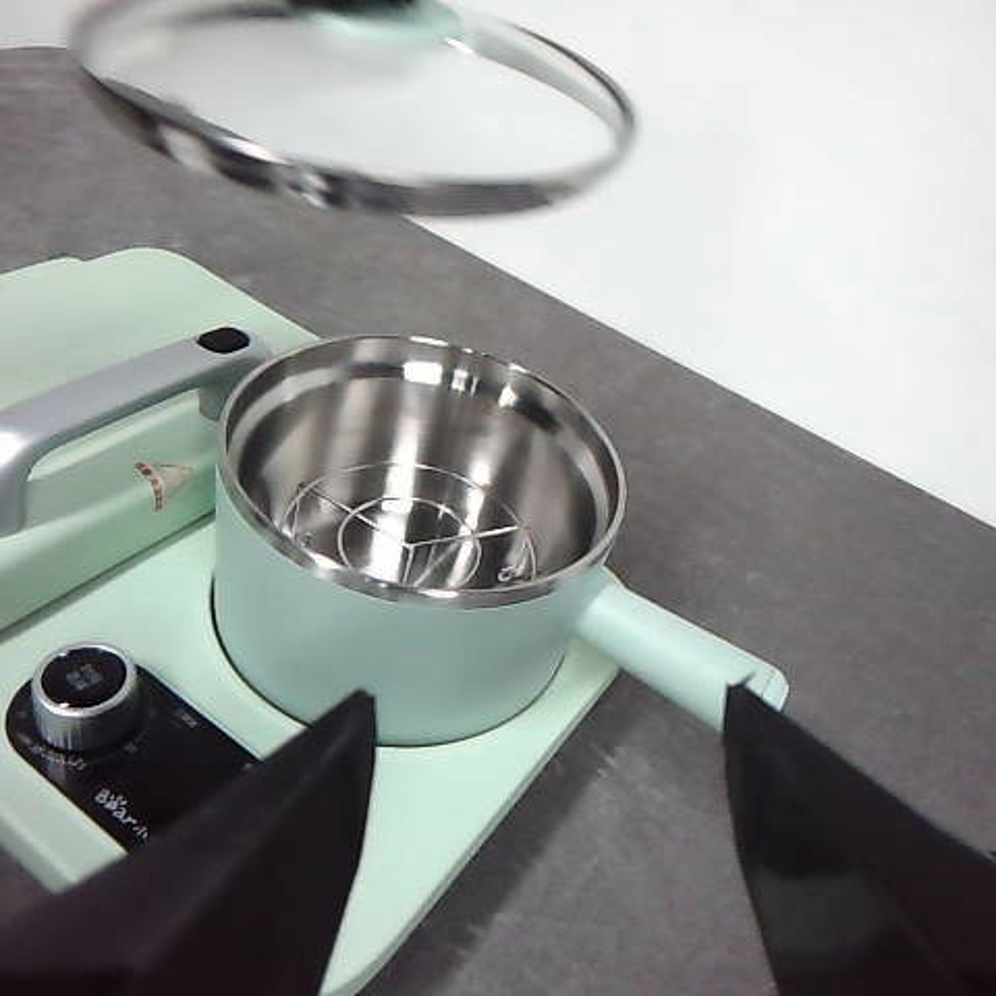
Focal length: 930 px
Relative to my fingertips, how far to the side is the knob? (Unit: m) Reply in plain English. For the fingers to line up with the knob, the hand should shift 0.159 meters to the left.
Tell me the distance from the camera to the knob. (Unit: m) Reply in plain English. The picture puts the knob at a depth of 0.323 meters.
